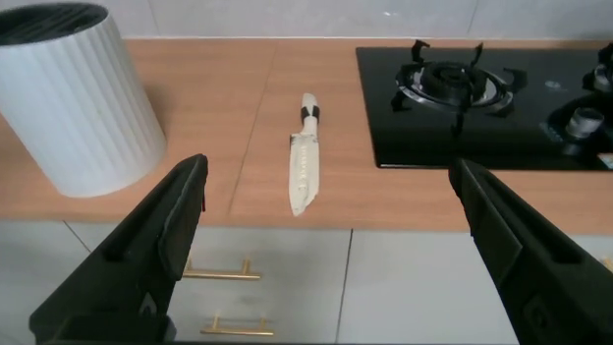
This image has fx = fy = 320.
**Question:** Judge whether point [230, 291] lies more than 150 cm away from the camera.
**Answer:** No.

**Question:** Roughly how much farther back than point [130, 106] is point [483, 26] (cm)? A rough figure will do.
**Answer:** About 41 cm.

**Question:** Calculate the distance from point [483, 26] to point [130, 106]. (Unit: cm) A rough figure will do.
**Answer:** About 83 cm.

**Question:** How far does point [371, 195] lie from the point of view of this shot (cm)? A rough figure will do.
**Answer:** About 43 cm.

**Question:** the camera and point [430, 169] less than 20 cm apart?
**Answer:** No.

